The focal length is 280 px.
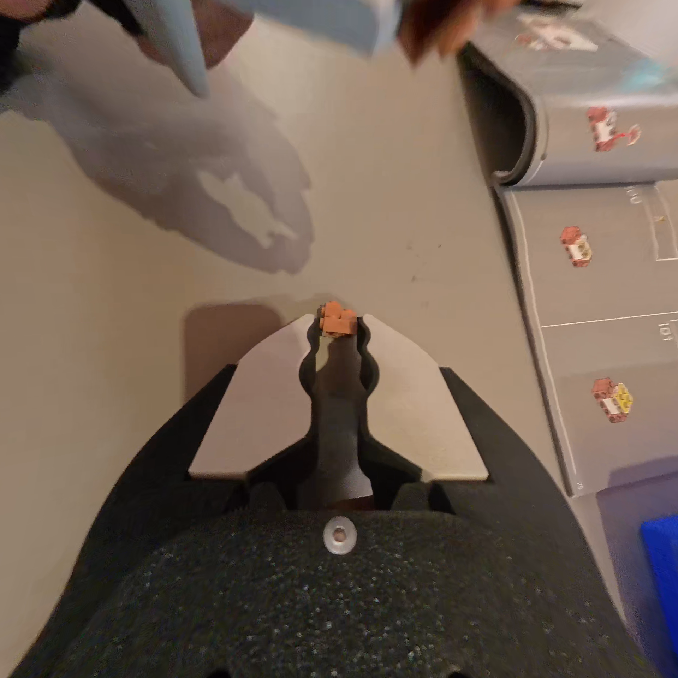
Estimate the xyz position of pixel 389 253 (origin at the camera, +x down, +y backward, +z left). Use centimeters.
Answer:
(-5.0, -16.6, -3.0)

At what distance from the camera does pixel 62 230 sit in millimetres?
141

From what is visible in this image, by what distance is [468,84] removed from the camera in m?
0.198

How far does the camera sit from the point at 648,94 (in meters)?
0.165

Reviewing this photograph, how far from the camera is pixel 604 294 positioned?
179 mm

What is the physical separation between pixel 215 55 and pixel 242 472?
0.145m

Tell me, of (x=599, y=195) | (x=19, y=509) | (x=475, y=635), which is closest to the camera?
(x=475, y=635)

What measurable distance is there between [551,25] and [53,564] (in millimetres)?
426

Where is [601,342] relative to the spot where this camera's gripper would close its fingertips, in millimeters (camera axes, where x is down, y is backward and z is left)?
(12, -30, -160)

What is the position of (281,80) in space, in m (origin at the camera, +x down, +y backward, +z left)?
(-0.160, -0.176, 0.036)

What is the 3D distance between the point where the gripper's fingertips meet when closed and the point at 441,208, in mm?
102

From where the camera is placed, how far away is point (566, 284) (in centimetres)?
17.5

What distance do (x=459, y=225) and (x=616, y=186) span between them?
0.386ft

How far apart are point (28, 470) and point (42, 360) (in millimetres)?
47

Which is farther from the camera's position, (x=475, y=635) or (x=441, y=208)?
(x=441, y=208)

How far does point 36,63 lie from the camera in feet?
0.504

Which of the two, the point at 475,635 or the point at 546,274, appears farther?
the point at 546,274

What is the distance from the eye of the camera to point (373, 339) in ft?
0.353

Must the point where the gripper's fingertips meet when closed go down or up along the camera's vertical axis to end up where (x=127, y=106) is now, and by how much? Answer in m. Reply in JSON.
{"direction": "up", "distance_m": 0.119}

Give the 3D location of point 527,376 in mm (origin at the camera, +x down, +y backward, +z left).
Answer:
(22, -165, -109)

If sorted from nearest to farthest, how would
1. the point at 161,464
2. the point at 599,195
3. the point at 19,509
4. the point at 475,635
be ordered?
the point at 475,635, the point at 161,464, the point at 19,509, the point at 599,195

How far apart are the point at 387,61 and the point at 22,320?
25.8 cm

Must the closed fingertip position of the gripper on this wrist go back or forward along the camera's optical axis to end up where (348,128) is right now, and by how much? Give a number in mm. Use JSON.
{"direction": "forward", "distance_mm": 33}

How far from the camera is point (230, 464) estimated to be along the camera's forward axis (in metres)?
0.064

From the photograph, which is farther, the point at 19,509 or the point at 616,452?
the point at 616,452

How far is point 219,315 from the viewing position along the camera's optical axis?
0.477ft

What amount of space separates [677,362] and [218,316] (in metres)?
0.279
